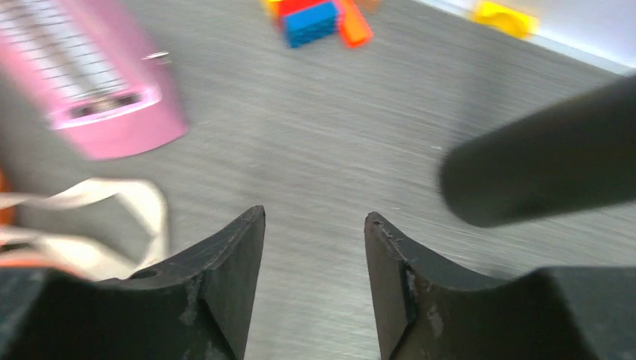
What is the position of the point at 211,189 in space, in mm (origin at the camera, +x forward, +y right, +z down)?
(322, -107, 8)

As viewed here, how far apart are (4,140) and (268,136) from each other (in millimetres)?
243

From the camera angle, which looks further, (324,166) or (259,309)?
(324,166)

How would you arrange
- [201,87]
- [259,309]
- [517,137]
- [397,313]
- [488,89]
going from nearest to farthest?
1. [397,313]
2. [517,137]
3. [259,309]
4. [201,87]
5. [488,89]

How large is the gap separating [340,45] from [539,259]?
33.6 cm

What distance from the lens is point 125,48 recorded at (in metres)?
0.235

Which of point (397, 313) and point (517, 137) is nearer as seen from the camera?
point (397, 313)

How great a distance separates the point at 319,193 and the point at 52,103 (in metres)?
0.235

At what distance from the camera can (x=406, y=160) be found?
36.4cm

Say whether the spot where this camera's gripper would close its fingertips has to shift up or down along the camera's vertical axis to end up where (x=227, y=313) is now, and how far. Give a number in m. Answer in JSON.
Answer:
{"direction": "down", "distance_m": 0.021}

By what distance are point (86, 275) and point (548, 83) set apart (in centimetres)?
56.2

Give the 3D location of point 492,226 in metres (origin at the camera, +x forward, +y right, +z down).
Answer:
(0.336, 0.180, 0.048)

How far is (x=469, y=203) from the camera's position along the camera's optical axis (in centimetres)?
32.6

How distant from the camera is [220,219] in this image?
1.041 ft

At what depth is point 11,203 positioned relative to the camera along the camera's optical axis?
271 mm

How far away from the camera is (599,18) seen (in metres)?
0.401

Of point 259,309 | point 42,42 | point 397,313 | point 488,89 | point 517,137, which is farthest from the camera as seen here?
point 488,89

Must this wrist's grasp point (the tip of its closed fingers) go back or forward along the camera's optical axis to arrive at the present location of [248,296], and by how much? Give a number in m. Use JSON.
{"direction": "back", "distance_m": 0.030}

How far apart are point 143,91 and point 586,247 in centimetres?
49.8

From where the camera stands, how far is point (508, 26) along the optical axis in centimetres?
42.3

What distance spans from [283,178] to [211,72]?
13.8 centimetres

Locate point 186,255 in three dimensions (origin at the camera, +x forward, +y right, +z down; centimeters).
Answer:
(9.1, -3.8, 2.1)

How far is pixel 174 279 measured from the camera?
2.75 inches

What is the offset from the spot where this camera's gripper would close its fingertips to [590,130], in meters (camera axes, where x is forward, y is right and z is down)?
(0.055, 0.175, -0.049)

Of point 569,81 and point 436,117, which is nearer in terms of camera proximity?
point 436,117

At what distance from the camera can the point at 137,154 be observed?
31.7 cm

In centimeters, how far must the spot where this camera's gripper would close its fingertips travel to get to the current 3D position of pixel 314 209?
18.6
